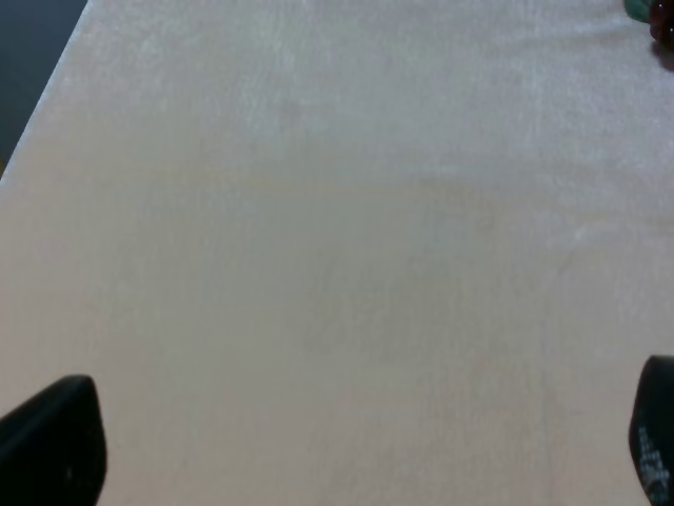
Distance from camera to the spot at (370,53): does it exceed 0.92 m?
No.
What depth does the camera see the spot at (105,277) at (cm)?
Roughly 36.7 cm from the viewpoint.
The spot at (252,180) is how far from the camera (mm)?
Roughly 414 mm from the viewpoint.
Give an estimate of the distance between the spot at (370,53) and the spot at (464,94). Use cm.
approx 8.1 cm
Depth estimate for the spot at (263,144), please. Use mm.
That's 432 mm.
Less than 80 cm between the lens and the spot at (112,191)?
Yes.
